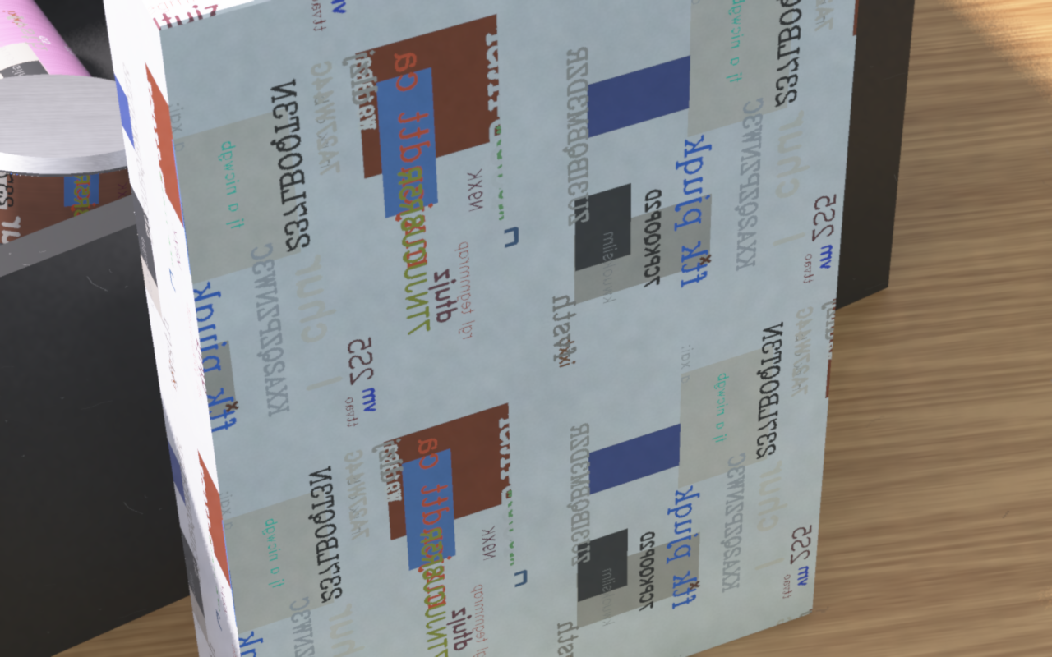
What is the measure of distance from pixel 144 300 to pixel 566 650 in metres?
0.18

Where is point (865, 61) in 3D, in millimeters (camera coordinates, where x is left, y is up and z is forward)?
(-115, 91, 1035)

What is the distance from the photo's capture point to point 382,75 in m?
0.78

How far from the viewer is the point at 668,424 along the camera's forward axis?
3.011 feet

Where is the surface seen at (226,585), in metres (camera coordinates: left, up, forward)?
(0.088, -0.075, 0.895)

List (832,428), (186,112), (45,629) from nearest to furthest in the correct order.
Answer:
1. (186,112)
2. (45,629)
3. (832,428)

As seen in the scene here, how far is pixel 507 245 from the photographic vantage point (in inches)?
33.02

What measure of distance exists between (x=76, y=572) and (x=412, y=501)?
0.487 feet

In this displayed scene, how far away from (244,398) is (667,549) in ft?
0.59

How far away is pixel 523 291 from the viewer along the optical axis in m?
0.85

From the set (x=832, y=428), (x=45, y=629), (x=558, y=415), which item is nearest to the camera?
(x=558, y=415)

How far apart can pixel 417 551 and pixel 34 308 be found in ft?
0.44

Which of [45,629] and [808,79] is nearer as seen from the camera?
[808,79]

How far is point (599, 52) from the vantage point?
80.4cm

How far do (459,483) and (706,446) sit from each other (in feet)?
0.27

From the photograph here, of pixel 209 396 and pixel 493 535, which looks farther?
pixel 493 535

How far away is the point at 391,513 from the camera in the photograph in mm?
894

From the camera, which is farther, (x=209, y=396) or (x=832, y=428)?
(x=832, y=428)

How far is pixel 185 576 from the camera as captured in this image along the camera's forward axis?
101.6 centimetres

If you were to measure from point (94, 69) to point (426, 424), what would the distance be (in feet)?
1.29

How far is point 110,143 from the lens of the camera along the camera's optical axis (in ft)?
3.29

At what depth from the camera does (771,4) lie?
0.82 metres

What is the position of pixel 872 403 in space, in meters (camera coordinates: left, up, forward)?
(-0.123, -0.027, 1.082)
